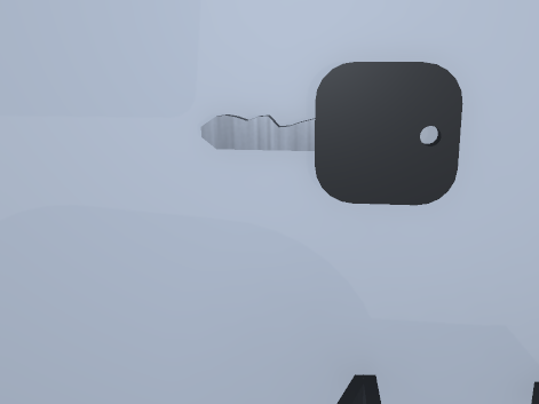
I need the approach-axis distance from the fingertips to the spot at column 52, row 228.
Still 5 millimeters.
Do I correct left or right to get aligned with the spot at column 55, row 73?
Left, judging by the image.
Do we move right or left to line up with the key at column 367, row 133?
For the key at column 367, row 133, it's left.
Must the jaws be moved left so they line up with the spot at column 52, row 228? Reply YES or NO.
YES
